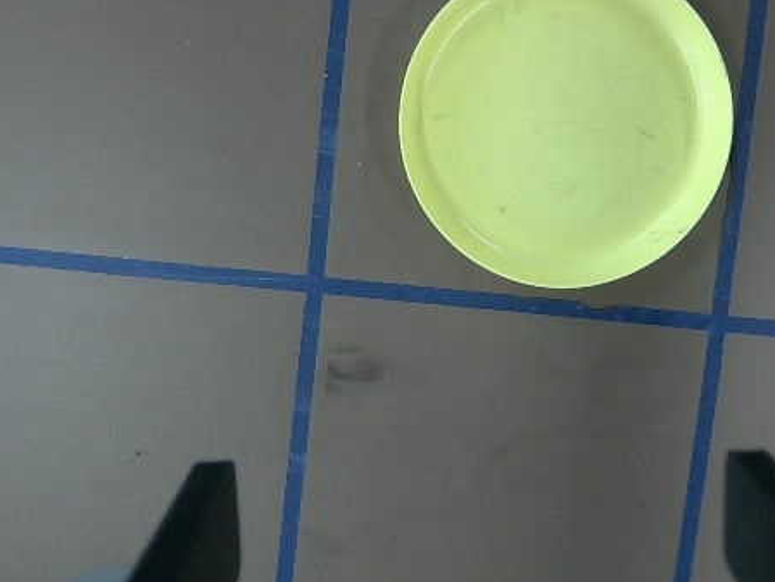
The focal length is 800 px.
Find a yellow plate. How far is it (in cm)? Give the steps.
Position in the image: (567, 106)
Endpoints: (399, 120), (730, 120)
Size in pixels = 730 − 399 = 331 px
Real size ≈ 18.5 cm
Depth = focal length × real size ÷ size in pixels = 800 × 18.5 ÷ 331 = 44.7 cm
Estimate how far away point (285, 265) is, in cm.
46.0
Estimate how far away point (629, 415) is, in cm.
47.4
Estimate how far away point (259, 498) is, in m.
0.472
